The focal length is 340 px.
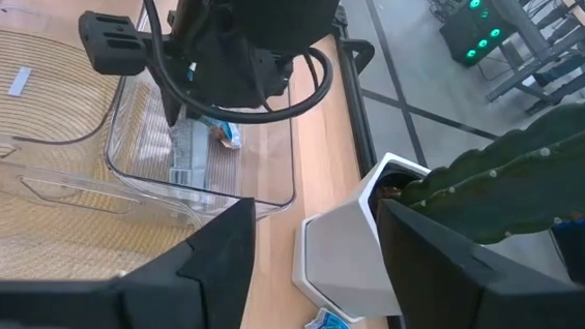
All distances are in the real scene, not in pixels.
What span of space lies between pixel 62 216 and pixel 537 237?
275.5 cm

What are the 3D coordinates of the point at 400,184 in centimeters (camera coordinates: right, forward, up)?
(10.3, 32.3, -1.9)

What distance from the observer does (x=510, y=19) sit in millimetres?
2923

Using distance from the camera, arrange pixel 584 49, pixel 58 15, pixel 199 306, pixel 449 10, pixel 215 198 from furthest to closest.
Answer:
pixel 449 10
pixel 584 49
pixel 58 15
pixel 215 198
pixel 199 306

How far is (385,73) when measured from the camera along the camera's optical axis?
246.8 centimetres

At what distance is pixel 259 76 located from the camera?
9.52 inches

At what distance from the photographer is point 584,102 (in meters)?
0.181

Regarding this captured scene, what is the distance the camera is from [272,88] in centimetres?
25.7

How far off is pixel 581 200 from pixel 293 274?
0.259 meters

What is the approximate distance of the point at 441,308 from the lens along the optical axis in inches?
2.77

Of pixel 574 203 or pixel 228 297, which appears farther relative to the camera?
pixel 574 203

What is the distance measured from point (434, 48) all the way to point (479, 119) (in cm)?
82.6

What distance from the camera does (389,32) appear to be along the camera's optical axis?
287.0cm

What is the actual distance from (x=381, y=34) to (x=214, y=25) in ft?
9.311

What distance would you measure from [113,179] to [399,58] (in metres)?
2.790

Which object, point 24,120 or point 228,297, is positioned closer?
point 228,297

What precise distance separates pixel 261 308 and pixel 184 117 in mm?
209

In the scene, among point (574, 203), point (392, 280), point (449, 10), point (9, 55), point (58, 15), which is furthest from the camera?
point (449, 10)

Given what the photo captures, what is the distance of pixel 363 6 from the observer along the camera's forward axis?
2898 mm

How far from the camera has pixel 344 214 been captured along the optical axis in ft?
0.962

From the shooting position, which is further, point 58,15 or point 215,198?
point 58,15

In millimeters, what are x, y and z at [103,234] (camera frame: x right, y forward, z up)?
(-173, 297, -64)

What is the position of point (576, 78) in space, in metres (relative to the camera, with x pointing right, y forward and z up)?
(2.602, 3.098, 0.792)
